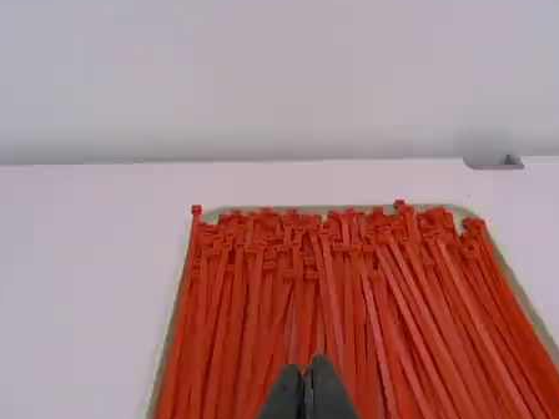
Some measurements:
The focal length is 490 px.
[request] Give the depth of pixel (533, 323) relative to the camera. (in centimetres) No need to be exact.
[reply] Close to 34 cm.
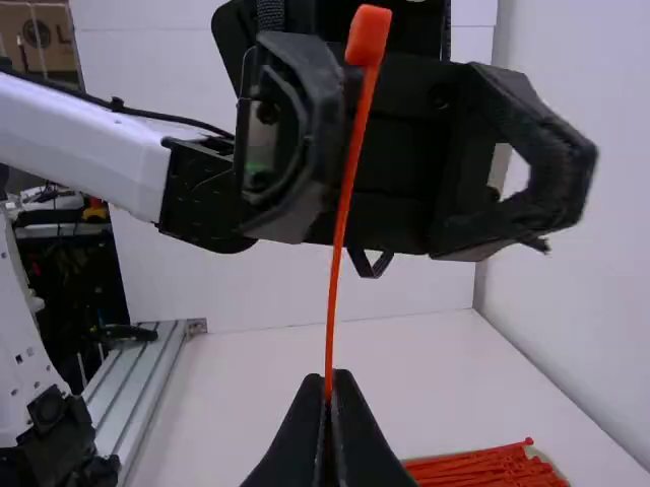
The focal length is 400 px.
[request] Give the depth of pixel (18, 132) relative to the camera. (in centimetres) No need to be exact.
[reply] Close to 24 cm.
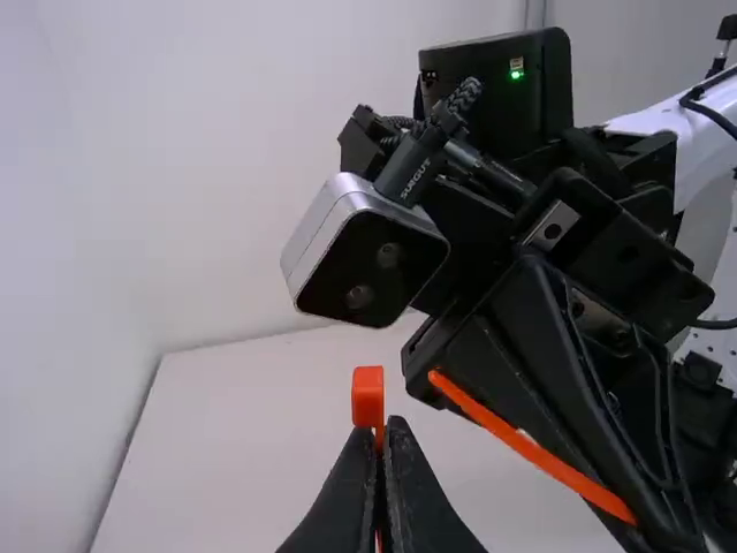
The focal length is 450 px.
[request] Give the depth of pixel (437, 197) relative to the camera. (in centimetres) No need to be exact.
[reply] Close to 15 cm.
